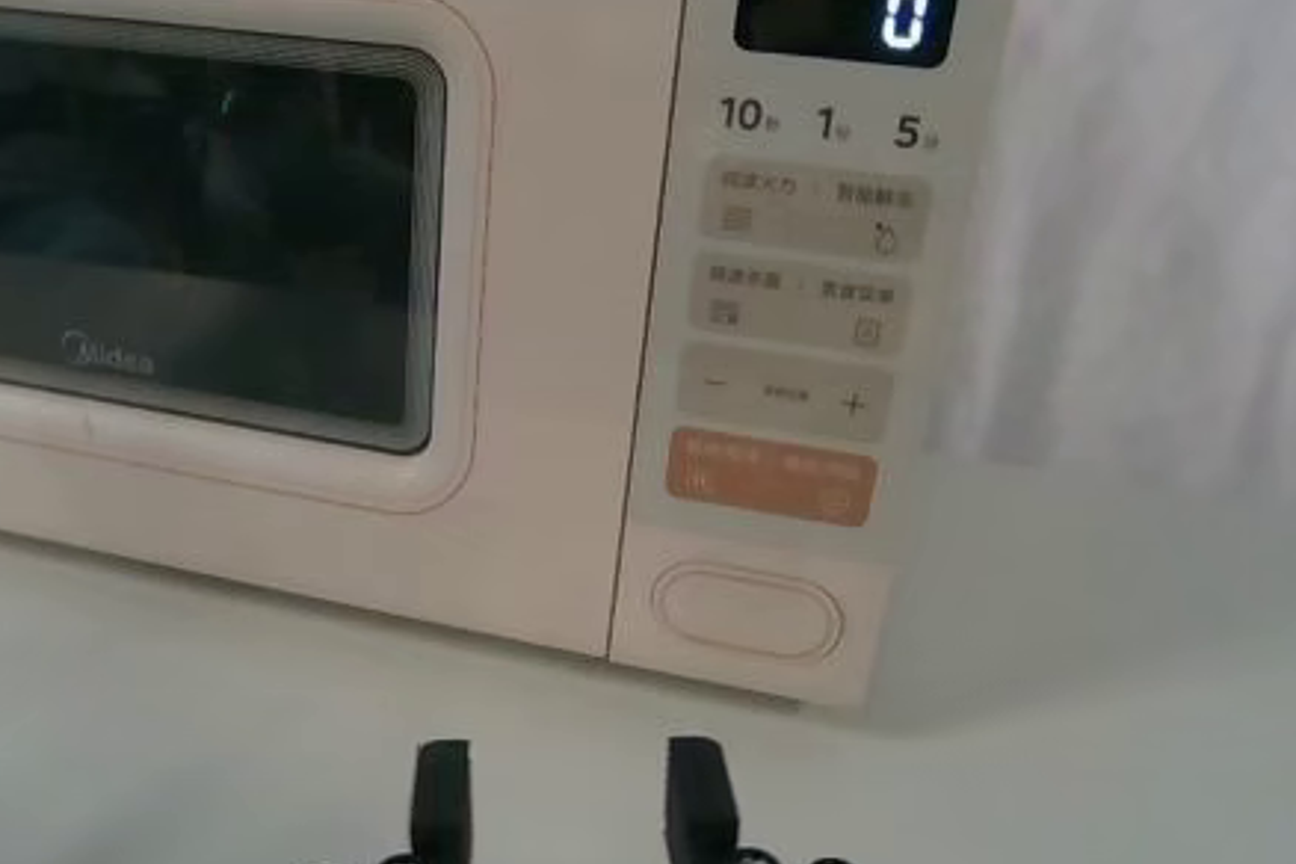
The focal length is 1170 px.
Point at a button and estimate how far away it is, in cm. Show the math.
Location: (750, 611)
Opposite edges: (651, 596), (841, 627)
Apparent span = sqrt((841 - 651)^2 + (627 - 596)^2) = 193 px
Physical span ≈ 5.8 cm
Depth = focal length * physical span / apparent span = 1170 * 5.8 / 193 = 35.2 cm
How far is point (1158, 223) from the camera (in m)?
0.60
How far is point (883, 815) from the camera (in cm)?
33.9
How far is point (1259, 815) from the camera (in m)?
0.35
